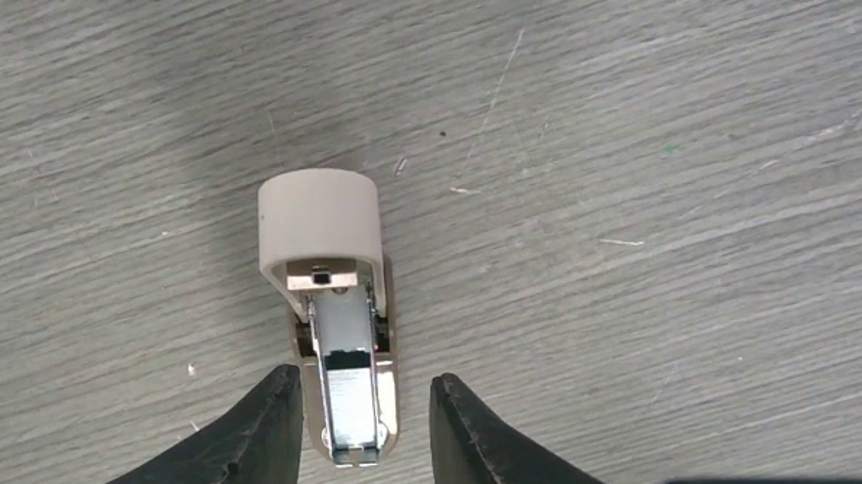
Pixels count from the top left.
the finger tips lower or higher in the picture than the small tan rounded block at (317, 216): lower
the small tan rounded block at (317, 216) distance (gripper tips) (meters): 0.056
